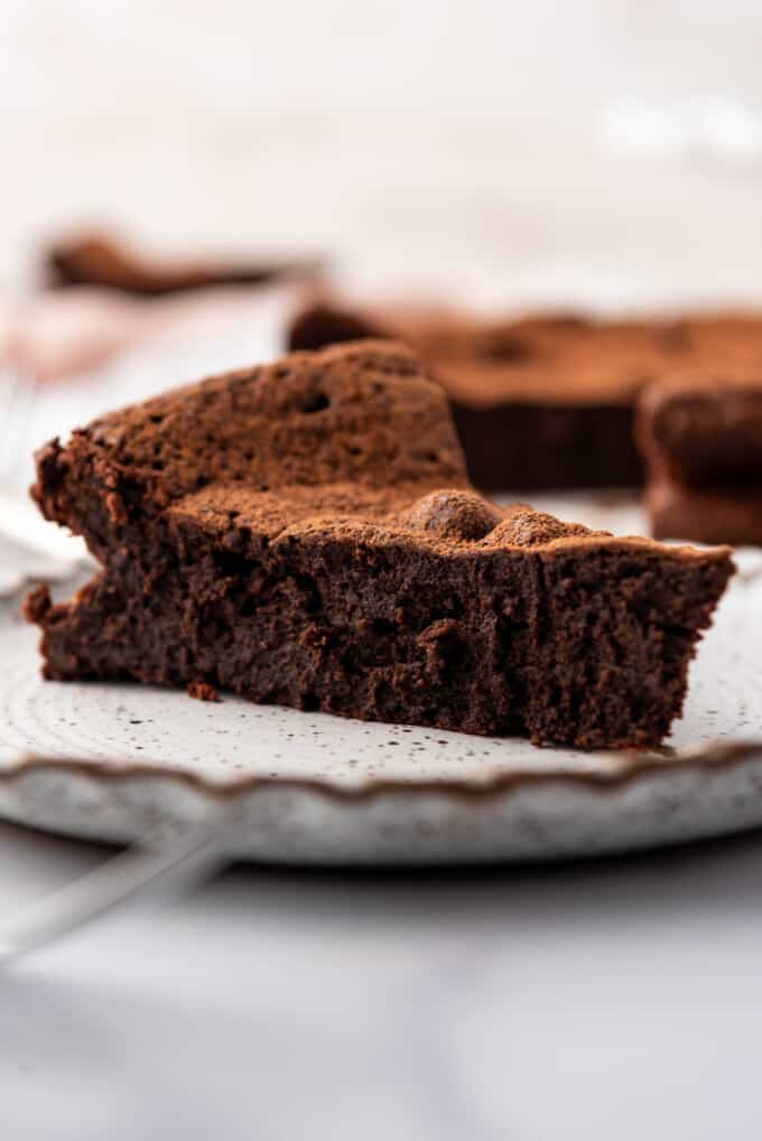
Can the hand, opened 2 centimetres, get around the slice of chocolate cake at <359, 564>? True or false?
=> False
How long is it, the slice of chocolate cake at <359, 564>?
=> Approximately 10.5 centimetres.
